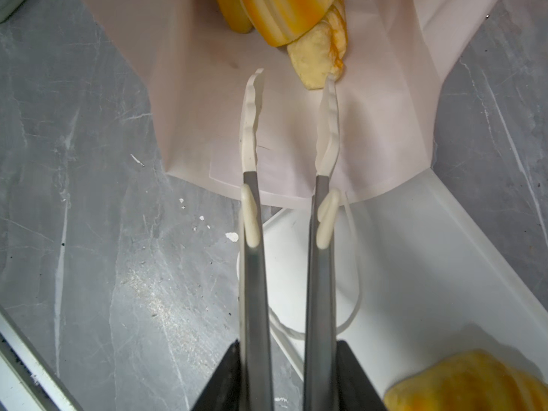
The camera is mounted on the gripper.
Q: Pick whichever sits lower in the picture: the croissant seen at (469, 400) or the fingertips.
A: The croissant seen at (469, 400).
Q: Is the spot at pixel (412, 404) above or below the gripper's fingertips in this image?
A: Below.
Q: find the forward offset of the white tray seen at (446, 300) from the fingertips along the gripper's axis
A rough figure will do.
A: Roughly 12cm.
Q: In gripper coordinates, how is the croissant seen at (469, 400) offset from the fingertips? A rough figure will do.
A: 15cm right, 13cm down, 5cm forward.
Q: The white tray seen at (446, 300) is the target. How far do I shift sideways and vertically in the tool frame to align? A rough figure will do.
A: 16cm right, 10cm down.
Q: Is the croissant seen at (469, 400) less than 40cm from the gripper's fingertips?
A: yep
